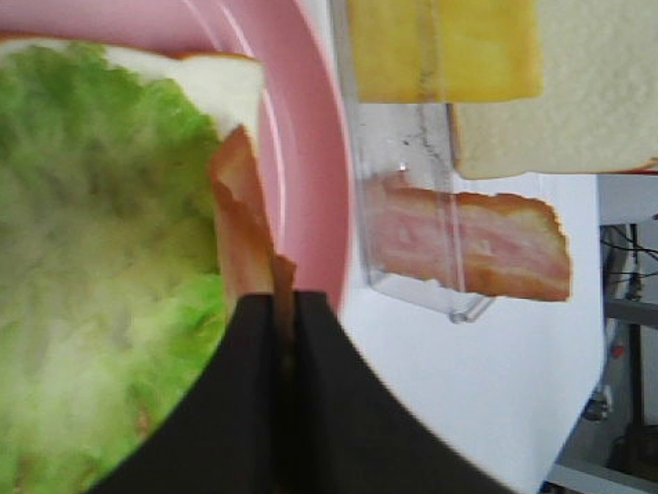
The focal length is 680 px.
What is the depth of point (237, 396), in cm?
8.4
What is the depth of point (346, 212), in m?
0.259
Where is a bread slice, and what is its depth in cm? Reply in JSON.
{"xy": [629, 101], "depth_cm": 34.5}
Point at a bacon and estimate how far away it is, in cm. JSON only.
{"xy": [506, 251], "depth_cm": 27.8}
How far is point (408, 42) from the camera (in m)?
0.286
